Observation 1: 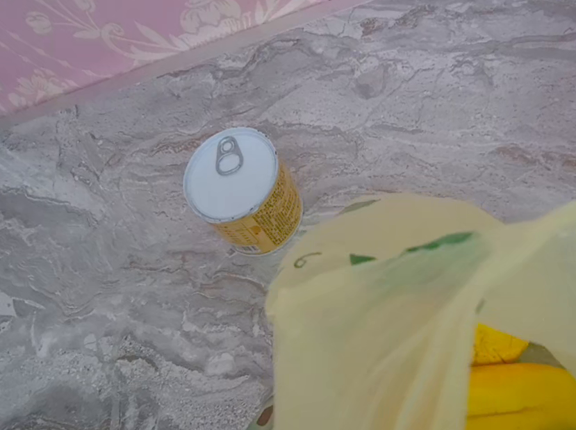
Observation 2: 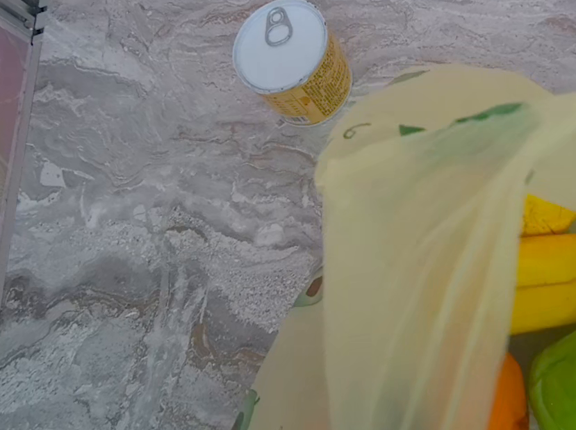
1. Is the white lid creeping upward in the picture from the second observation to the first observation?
no
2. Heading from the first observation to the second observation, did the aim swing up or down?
down
